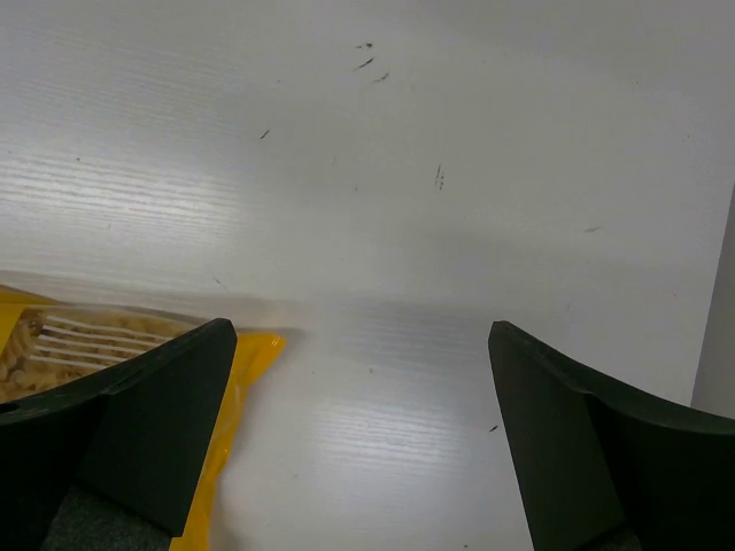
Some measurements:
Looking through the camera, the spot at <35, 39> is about 10.1 inches away.
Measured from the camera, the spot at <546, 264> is 12.5 inches away.
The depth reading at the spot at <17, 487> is 2.5 inches.
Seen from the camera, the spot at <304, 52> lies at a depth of 11.0 inches.
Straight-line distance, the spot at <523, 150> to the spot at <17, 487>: 12.2 inches.
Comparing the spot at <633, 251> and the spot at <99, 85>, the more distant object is the spot at <633, 251>.
